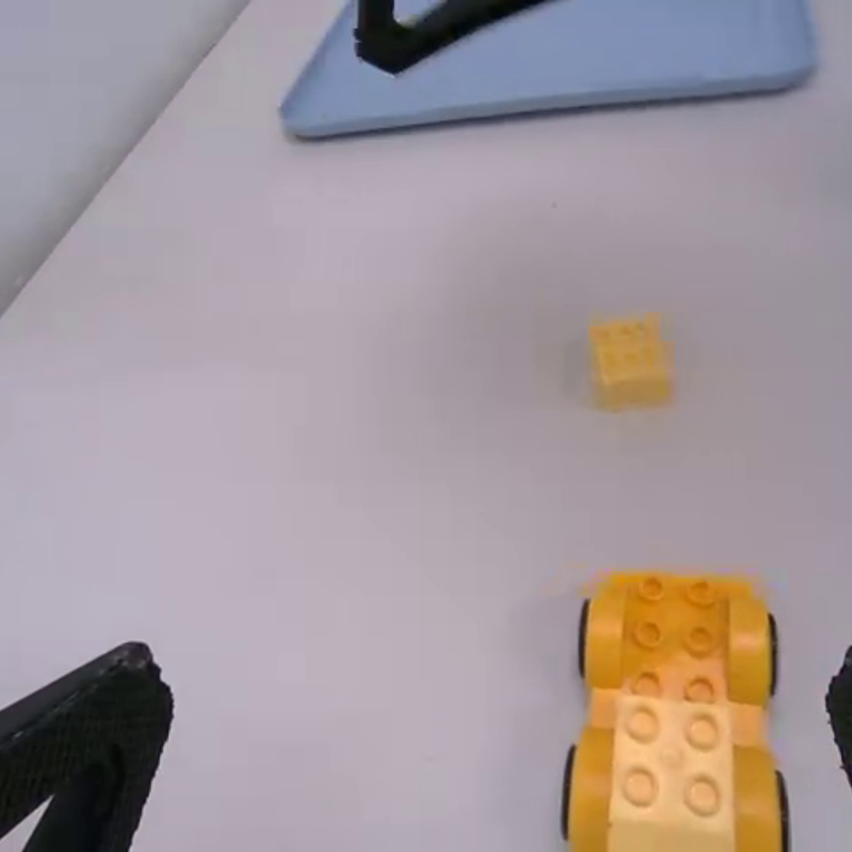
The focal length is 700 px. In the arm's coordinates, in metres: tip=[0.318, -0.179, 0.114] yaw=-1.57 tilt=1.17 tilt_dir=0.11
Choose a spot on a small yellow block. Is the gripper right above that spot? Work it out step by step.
Small yellow block: pixel (634, 364)
Spot straight below the gripper: (604, 836)
Error right in the picture ≈ 0.029 m
Error up in the picture ≈ 0.176 m
Picture right, in the arm's axes = (cos(yaw), sin(yaw)) = (cos(-1.57), sin(-1.57)) = (0.001, -1.000)
Picture up, in the arm's axes = (-sin(yaw), cos(yaw)) = (1.000, 0.001)
Move = error right × picture right + error up × picture up = 0.029 × (0.001, -1.000) + 0.176 × (1.000, 0.001) = (0.176, -0.029) m
Goal = tip + move = (0.318, -0.179) + (0.176, -0.029) = (0.494, -0.208) m
Length of the move = √(0.176² + (-0.029)²) = 0.178 m
Lined up (within 0.02 m)? 0.178 ≥ 0.02, so no
